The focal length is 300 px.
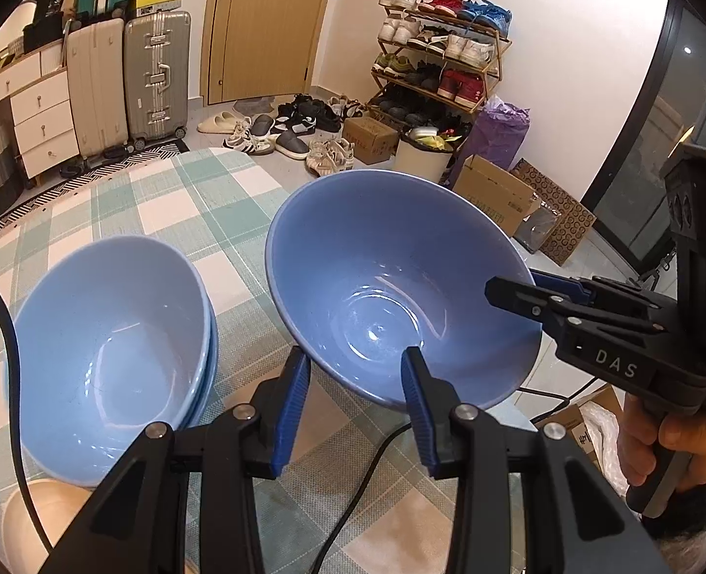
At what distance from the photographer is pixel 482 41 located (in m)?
1.189

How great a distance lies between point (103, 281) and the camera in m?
0.204

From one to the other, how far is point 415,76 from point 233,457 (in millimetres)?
2065

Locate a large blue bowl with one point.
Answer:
(393, 283)

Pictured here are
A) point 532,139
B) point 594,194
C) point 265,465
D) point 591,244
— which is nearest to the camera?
point 265,465

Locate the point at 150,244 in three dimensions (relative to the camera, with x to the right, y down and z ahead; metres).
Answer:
(-0.168, -0.034, 0.209)

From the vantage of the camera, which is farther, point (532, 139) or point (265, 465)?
point (532, 139)

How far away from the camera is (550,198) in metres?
1.484

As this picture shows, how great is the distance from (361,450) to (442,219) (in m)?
0.218

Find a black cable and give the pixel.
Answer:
(341,520)

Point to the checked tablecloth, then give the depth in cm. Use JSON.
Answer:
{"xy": [177, 205], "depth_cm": 40.8}

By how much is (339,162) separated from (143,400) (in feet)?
5.260

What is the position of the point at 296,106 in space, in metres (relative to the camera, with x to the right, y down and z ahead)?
(-0.437, -1.378, 1.994)

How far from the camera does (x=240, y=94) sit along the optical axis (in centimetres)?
223.6

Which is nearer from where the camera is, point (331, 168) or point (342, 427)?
point (342, 427)

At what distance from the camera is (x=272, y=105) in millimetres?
2264

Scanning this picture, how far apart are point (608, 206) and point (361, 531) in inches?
108.45

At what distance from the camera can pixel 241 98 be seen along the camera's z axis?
229.0 cm

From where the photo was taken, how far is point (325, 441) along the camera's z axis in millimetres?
249

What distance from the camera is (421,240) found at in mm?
246

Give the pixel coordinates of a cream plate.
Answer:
(59, 505)
